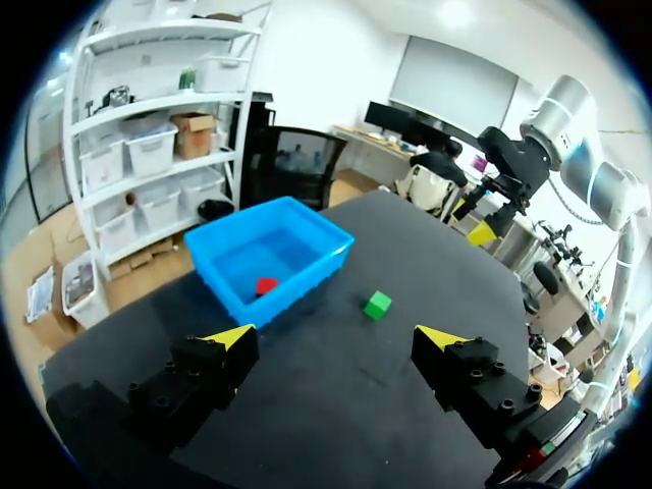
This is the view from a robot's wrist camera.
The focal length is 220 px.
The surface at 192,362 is 0.19 meters above the table.
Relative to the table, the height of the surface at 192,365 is 0.19 meters.
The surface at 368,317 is 0.00 meters above the table.
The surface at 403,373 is 0.00 meters above the table.
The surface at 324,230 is 0.06 meters above the table.
